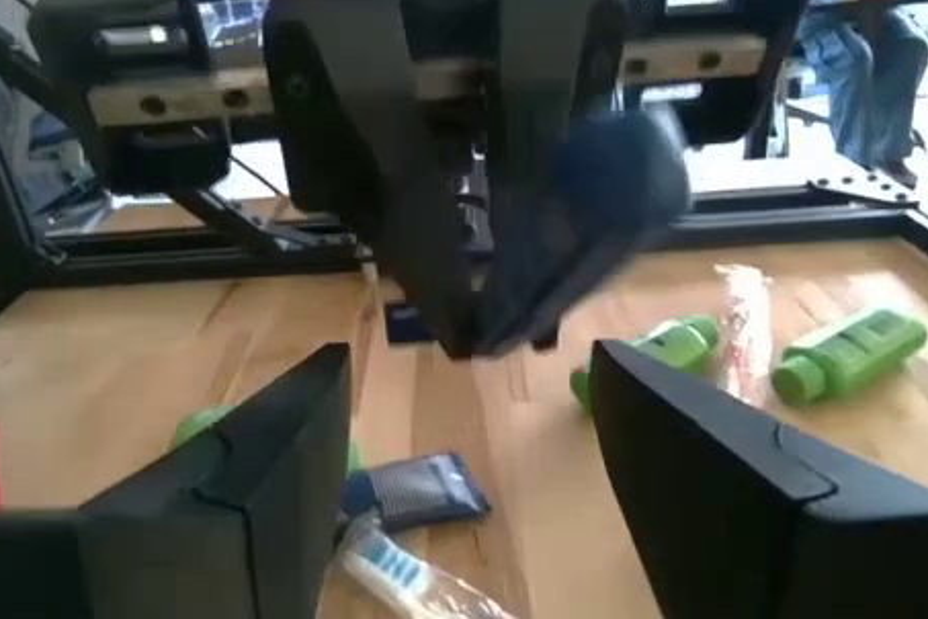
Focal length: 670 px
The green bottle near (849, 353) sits 14.1 in from the camera.
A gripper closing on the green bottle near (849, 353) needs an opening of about 1.5 in.
